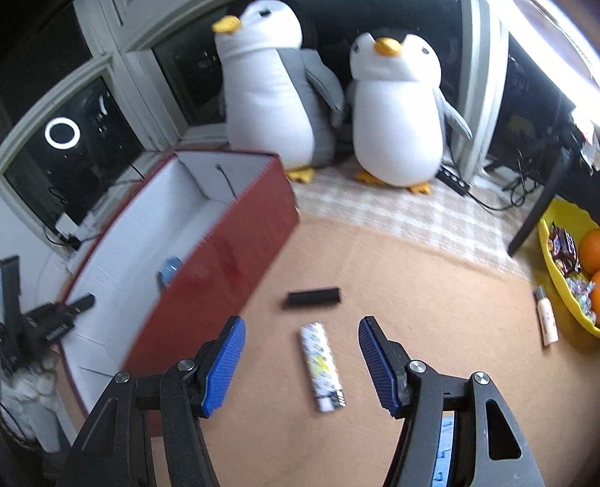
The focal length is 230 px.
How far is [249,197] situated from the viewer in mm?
186

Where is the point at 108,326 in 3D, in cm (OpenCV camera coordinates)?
(-29.6, 10.2, 25.1)

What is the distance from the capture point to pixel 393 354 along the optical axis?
0.259ft

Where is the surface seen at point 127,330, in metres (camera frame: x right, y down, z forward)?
(-0.248, 0.101, 0.249)

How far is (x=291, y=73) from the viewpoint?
0.214 m

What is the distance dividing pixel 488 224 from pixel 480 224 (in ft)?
0.055

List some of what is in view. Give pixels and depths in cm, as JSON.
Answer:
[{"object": "black stick", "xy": [313, 298], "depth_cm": 21.9}, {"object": "white lighter", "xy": [322, 365], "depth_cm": 18.7}]

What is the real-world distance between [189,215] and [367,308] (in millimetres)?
298

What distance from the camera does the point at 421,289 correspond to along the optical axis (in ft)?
0.704

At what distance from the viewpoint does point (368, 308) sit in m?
0.217

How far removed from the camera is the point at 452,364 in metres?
0.168

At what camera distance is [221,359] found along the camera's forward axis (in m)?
0.080

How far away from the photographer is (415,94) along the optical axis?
17.7 centimetres

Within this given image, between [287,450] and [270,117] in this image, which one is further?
[270,117]

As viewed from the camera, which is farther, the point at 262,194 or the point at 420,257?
the point at 420,257

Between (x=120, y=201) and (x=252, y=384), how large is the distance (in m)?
0.560

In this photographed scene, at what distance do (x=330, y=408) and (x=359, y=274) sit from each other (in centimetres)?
13.7
